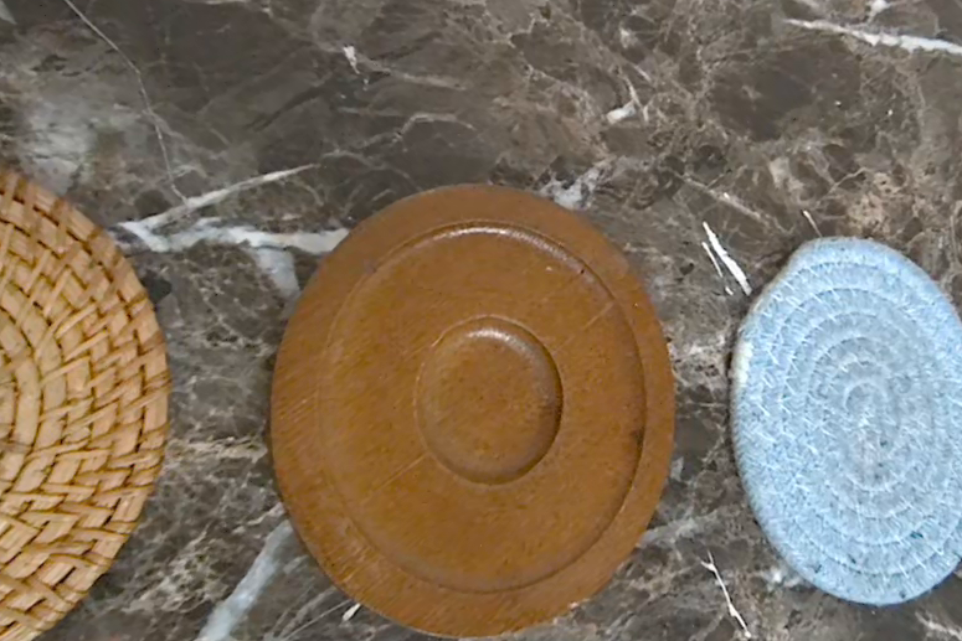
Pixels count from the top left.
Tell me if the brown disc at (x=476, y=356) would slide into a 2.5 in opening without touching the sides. no
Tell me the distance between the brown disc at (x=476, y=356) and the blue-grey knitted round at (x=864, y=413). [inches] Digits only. 5.2
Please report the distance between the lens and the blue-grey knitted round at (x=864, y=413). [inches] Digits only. 10.7
